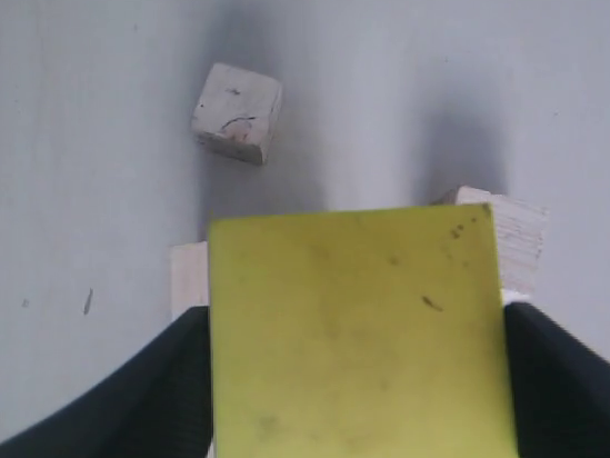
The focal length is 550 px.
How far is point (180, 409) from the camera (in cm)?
9.3
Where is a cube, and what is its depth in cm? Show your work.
Pixel: (238, 108)
Edges: (225, 154), (248, 71)
Size in the image = sqrt((248 - 225)**2 + (154 - 71)**2) = 86 px
Real size ~ 4.9 cm
Depth = focal length * real size / size in the image = 550 * 4.9 / 86 = 31.3 cm
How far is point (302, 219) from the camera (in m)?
0.105
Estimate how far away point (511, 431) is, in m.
0.100
